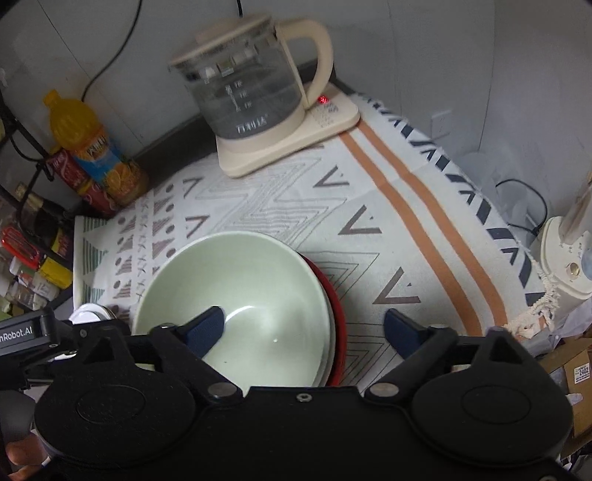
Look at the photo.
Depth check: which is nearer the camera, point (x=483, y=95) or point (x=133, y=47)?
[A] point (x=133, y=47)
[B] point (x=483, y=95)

A

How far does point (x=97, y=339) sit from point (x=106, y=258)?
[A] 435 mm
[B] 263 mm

A

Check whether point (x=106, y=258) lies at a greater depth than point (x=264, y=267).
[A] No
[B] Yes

B

